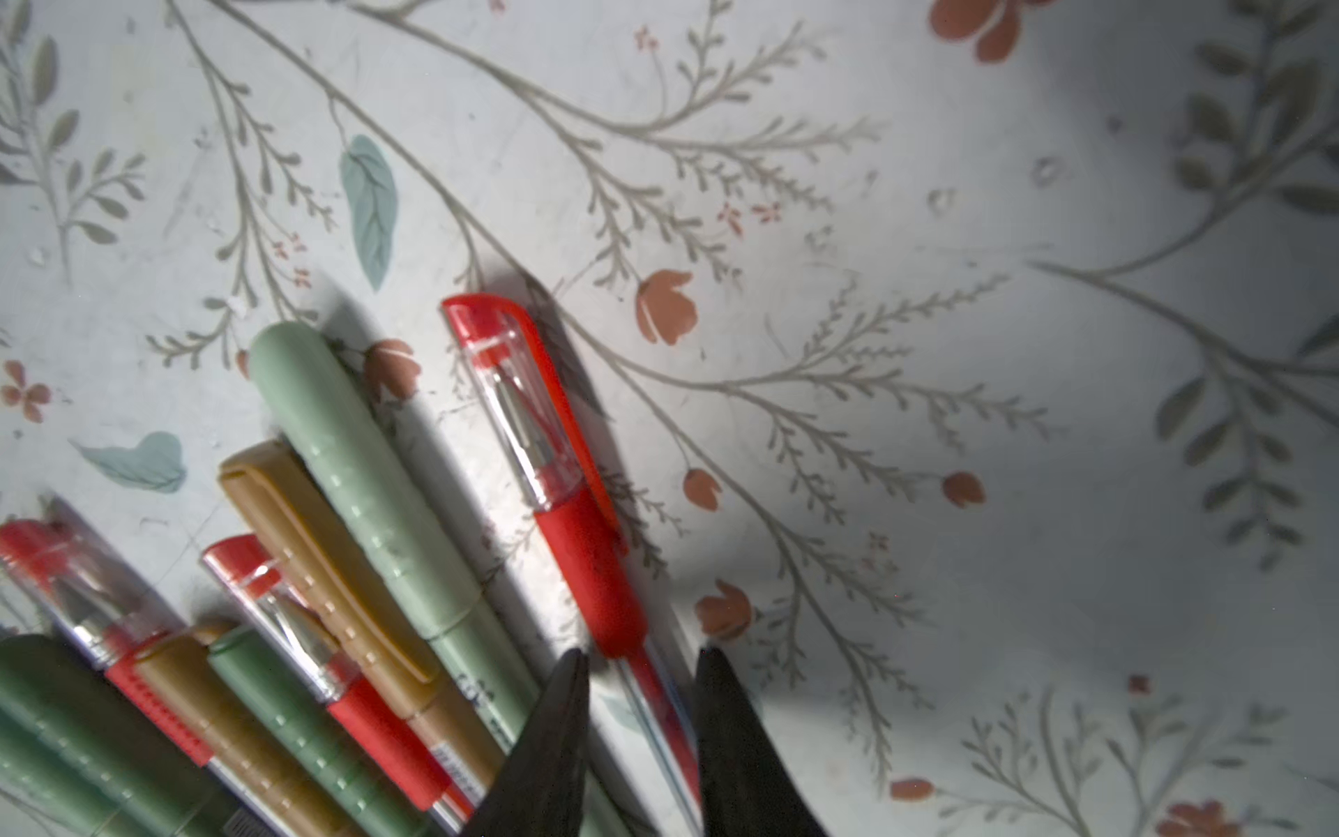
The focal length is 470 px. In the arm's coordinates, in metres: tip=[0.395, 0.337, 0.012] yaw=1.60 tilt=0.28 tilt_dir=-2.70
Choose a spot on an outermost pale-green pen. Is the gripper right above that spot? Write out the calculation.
Outermost pale-green pen: pixel (318, 405)
Spot straight below the gripper: (651, 678)
Error right in the picture ≈ -0.056 m
Error up in the picture ≈ 0.053 m
Picture right, in the arm's axes = (cos(yaw), sin(yaw)) = (cos(1.60), sin(1.60)) = (-0.029, 1.000)
Picture up, in the arm's axes = (-sin(yaw), cos(yaw)) = (-1.000, -0.029)
Move = error right * picture right + error up * picture up = -0.056 * (-0.029, 1.000) + 0.053 * (-1.000, -0.029) = (-0.051, -0.058) m
New position = tip + move = (0.395, 0.337) + (-0.051, -0.058) = (0.344, 0.279) m
Length of the move = sqrt((-0.051)^2 + (-0.058)^2) = 0.077 m
Lined up (within 0.02 m)? 0.077 >= 0.02, so no
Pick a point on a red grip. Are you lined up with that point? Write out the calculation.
Red grip: pixel (583, 542)
Spot straight below the gripper: (651, 678)
Error right in the picture ≈ -0.011 m
Error up in the picture ≈ 0.030 m
Picture right, in the arm's axes = (cos(yaw), sin(yaw)) = (cos(1.60), sin(1.60)) = (-0.029, 1.000)
Picture up, in the arm's axes = (-sin(yaw), cos(yaw)) = (-1.000, -0.029)
Move = error right * picture right + error up * picture up = -0.011 * (-0.029, 1.000) + 0.030 * (-1.000, -0.029) = (-0.030, -0.012) m
New position = tip + move = (0.395, 0.337) + (-0.030, -0.012) = (0.365, 0.325) m
Length of the move = sqrt((-0.030)^2 + (-0.012)^2) = 0.032 m
Lined up (within 0.02 m)? 0.032 >= 0.02, so no
